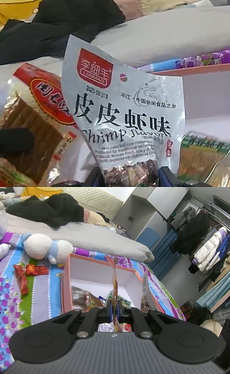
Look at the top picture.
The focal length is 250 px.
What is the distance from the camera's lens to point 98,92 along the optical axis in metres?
0.149

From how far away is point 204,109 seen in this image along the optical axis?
476 millimetres

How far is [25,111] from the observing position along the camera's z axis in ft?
0.631

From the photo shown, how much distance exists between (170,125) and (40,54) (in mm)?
769

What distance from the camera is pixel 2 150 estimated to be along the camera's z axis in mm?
157

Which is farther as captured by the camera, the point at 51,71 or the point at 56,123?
the point at 51,71

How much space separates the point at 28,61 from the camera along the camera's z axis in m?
0.845

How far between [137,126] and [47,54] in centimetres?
75.8

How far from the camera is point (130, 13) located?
115.1cm

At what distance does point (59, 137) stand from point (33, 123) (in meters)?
0.025

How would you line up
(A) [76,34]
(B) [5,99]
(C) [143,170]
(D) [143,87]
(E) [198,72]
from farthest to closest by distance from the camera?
(A) [76,34] > (E) [198,72] > (B) [5,99] > (D) [143,87] > (C) [143,170]

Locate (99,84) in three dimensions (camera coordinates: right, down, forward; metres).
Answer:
(-0.010, -0.006, 0.151)

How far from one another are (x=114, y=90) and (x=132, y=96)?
0.51 inches

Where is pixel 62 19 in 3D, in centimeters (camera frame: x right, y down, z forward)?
(-21.4, -30.4, 95.7)

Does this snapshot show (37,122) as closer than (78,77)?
No

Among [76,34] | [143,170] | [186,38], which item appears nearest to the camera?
[143,170]

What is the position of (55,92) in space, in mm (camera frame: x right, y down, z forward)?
(-52, -1, 213)

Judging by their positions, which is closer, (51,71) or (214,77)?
(214,77)

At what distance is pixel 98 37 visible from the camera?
0.942 meters

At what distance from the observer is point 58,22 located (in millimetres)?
950

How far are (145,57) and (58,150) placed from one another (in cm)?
52.6

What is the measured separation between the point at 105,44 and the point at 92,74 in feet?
2.345

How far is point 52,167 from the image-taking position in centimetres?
18.5
